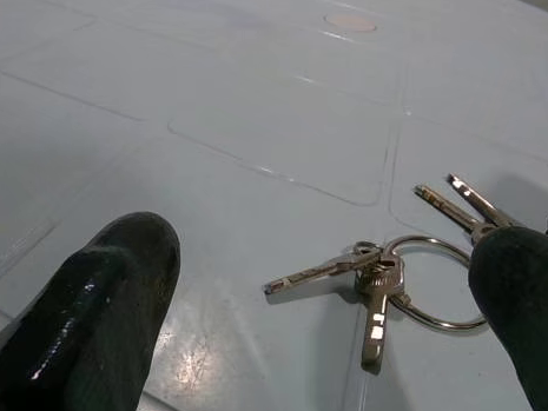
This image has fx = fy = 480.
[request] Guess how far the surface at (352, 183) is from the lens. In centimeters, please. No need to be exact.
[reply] ~20 cm
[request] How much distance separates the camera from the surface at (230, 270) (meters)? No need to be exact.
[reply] ~0.15 m
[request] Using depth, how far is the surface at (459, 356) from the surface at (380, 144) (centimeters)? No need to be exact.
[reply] ~12 cm
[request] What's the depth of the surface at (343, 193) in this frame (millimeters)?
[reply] ~193 mm
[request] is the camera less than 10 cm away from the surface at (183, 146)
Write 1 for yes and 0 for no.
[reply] 0
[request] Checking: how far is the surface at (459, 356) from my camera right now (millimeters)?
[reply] ~133 mm
